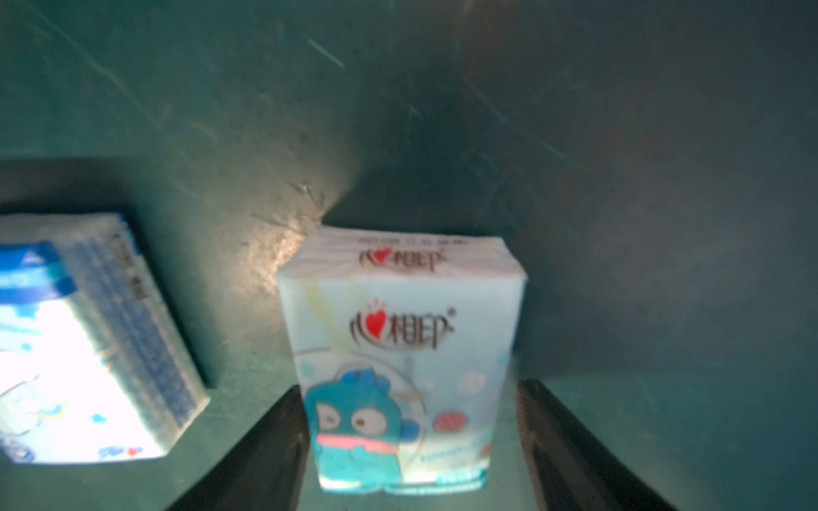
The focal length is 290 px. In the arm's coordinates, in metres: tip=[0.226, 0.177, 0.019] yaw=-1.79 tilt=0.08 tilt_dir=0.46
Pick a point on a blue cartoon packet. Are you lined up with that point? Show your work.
Blue cartoon packet: pixel (398, 354)
Where the gripper would land: (410, 405)
Gap right in the picture ≈ -0.002 m
Gap up in the picture ≈ 0.037 m
Picture right, in the arm's axes = (cos(yaw), sin(yaw)) = (cos(-1.79), sin(-1.79)) = (-0.217, -0.976)
Picture up, in the arm's axes = (-sin(yaw), cos(yaw)) = (0.976, -0.217)
Move = gap right · picture right + gap up · picture up = -0.002 · (-0.217, -0.976) + 0.037 · (0.976, -0.217) = (0.037, -0.006) m
New position = tip + move = (0.226, 0.177) + (0.037, -0.006) = (0.263, 0.171) m
Distance to move = √(0.037² + (-0.006)²) = 0.037 m
Lined up (within 0.02 m)? 0.037 ≥ 0.02, so no
